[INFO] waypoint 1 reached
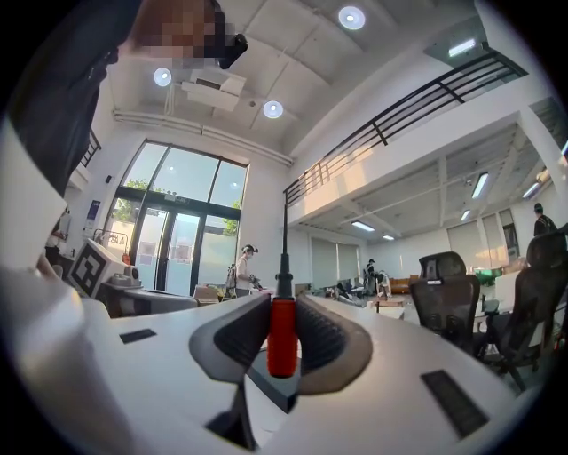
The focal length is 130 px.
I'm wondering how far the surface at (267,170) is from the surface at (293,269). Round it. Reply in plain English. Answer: roughly 343 centimeters
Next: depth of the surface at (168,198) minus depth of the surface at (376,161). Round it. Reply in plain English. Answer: 102 centimeters more distance.
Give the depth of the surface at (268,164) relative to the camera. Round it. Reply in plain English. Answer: It's about 447 centimeters away.
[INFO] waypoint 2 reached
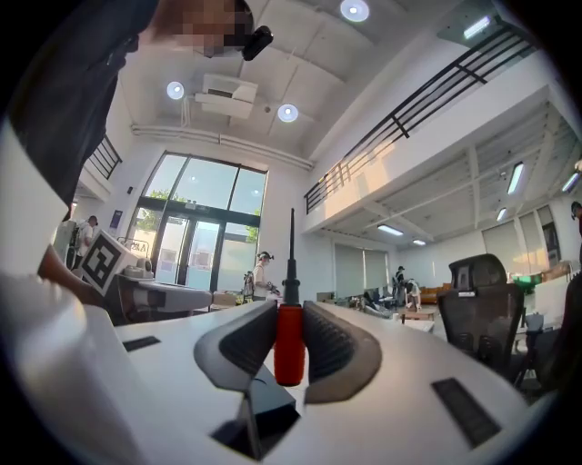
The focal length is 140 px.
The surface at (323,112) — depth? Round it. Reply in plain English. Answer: The surface at (323,112) sits about 366 centimeters away.
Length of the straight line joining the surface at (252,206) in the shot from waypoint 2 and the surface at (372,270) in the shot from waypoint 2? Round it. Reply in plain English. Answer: Somewhere around 549 centimeters.
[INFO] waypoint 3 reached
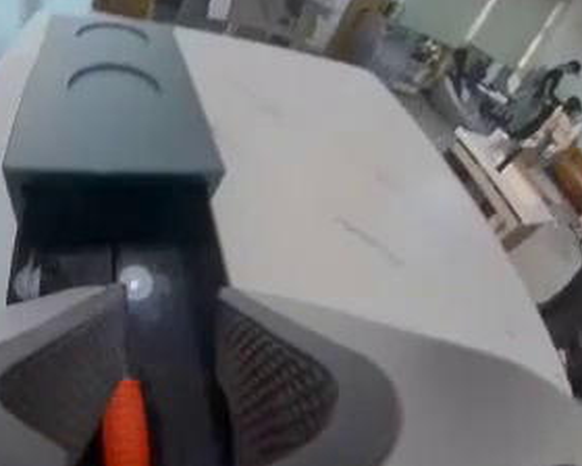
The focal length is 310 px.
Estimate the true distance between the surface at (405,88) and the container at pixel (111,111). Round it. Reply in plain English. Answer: Estimated: 498 centimeters.
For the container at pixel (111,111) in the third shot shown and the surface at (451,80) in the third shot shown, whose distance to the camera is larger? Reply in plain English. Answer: The more distant is the surface at (451,80) in the third shot shown.
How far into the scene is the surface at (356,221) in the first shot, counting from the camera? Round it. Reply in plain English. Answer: Depth: 339 centimeters.
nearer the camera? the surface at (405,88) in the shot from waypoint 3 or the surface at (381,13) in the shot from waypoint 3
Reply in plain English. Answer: The surface at (381,13) in the shot from waypoint 3 is nearer the lens.
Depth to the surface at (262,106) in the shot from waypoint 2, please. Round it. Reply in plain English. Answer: It's roughly 344 centimeters from the lens.
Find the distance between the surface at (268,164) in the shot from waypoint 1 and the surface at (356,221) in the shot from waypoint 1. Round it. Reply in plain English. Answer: Somewhere around 344 centimeters.
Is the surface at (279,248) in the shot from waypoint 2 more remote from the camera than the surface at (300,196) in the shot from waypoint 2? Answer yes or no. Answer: no
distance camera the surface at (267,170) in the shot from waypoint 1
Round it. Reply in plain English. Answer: I'd say 440 centimeters.
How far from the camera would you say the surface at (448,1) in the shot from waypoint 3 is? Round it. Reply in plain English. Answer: Somewhere near 367 centimeters.
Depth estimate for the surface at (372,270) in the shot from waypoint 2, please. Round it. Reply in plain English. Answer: About 543 centimeters from the camera.
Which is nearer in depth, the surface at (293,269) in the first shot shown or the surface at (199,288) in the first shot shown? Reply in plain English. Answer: The surface at (199,288) in the first shot shown, it seems.
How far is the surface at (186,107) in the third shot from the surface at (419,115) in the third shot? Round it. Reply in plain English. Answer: Roughly 470 centimeters in a straight line.
